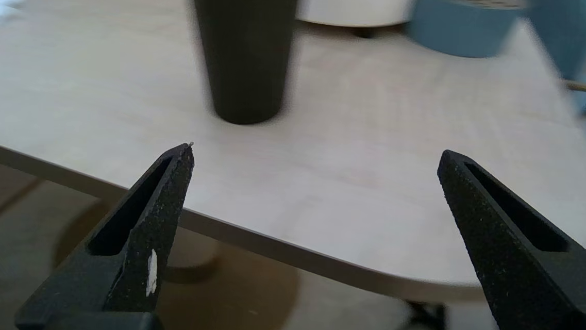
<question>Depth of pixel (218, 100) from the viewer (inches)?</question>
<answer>10.2</answer>
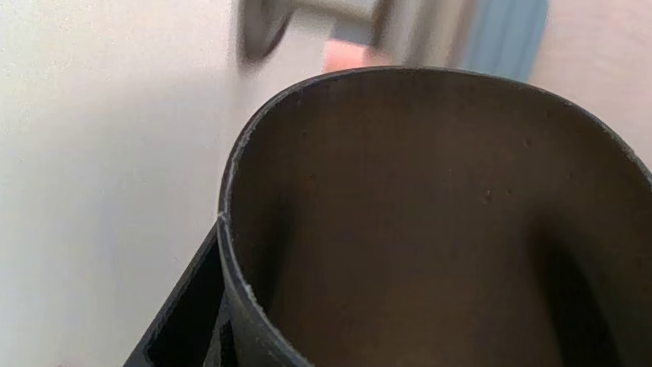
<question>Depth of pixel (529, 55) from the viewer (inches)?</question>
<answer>47.5</answer>
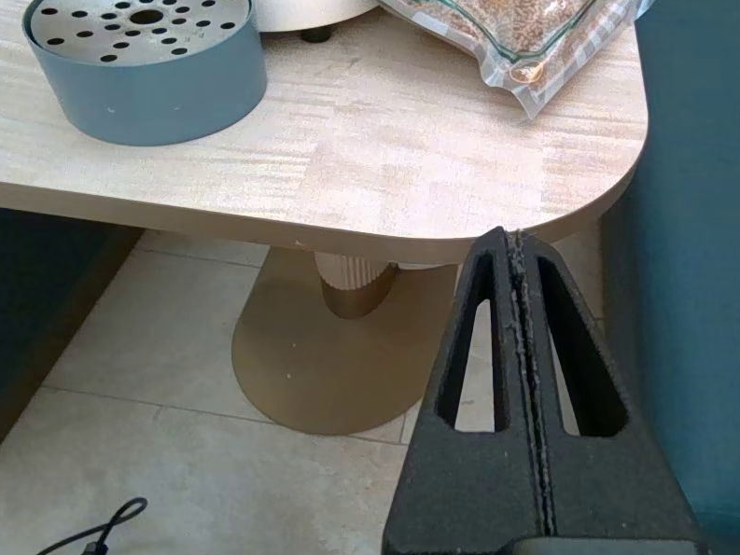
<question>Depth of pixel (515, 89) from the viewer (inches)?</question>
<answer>13.7</answer>
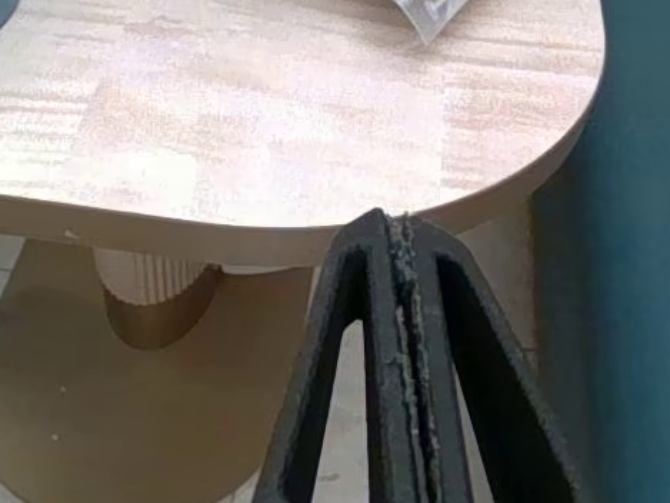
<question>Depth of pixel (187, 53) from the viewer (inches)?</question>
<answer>14.0</answer>
